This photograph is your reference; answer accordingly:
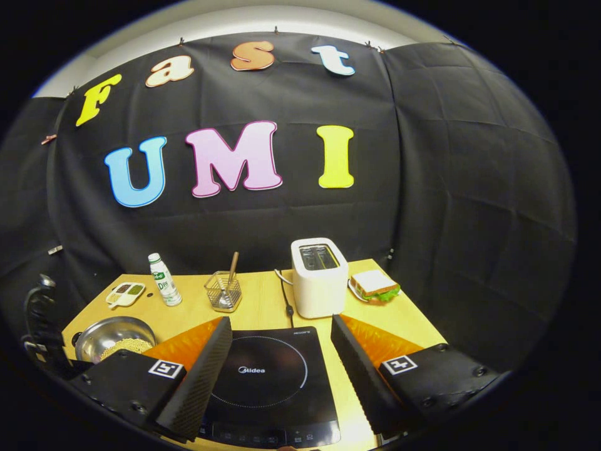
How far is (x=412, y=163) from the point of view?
82.2cm

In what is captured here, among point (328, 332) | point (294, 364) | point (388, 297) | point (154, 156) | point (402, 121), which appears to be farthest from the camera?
point (402, 121)

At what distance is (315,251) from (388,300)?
266mm

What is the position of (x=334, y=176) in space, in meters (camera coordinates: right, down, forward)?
(0.151, -0.241, 0.840)

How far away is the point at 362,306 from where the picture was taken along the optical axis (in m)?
0.507

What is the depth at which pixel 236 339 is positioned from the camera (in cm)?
35.5

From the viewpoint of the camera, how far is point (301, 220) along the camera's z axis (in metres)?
0.871

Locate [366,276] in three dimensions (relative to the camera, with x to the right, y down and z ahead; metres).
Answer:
(0.207, 0.176, 0.579)

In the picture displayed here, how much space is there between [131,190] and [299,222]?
78.8 centimetres

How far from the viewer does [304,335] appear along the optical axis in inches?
14.71

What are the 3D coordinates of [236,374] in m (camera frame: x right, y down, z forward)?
(-0.108, 0.313, 0.258)

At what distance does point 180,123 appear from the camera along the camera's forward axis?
0.636m

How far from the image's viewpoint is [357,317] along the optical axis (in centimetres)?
46.8

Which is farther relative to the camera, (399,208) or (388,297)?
(399,208)

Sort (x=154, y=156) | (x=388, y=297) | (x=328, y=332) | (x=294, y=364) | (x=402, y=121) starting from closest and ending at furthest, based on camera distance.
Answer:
(x=294, y=364), (x=328, y=332), (x=388, y=297), (x=154, y=156), (x=402, y=121)

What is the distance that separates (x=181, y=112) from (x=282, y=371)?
1048mm

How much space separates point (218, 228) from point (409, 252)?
92.2 cm

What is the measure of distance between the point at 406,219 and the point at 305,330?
2.593 ft

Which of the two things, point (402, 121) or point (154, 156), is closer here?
point (154, 156)

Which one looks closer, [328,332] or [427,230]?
[328,332]

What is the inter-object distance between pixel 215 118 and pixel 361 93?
715mm

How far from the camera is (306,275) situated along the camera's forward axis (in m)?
0.439

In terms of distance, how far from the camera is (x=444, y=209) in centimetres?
72.1
